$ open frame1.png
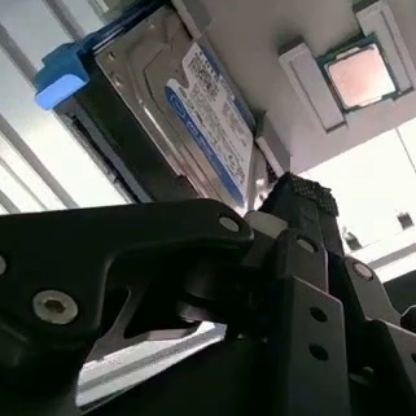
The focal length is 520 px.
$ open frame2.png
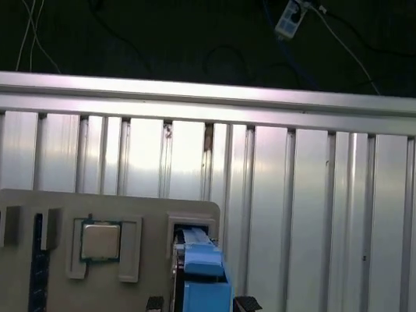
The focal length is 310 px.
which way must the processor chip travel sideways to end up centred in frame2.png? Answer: right
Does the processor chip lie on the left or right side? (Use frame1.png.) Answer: right
